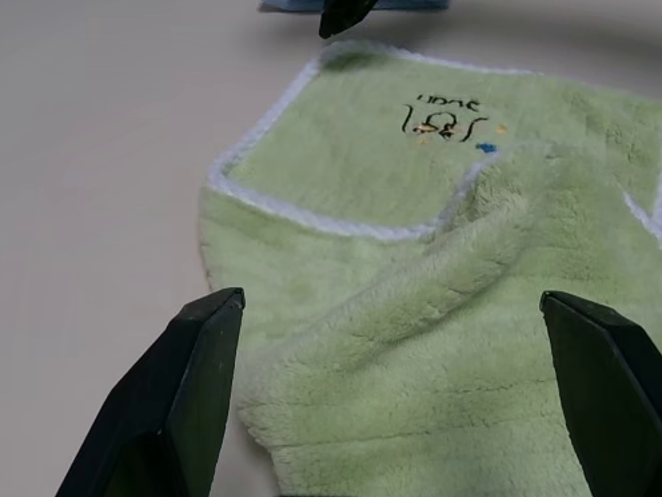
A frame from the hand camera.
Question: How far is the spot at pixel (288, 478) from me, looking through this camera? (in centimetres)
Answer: About 18.2 cm.

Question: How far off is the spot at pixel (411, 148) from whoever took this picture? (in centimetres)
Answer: The camera is 31.3 cm from the spot at pixel (411, 148).

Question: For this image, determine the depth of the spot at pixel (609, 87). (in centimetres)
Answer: Its depth is about 33.6 cm.

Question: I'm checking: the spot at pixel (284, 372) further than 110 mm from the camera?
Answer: yes

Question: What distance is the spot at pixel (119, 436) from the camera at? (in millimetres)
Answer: Depth: 73 mm.

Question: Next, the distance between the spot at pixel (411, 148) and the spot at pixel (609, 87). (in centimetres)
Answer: ~14.1 cm

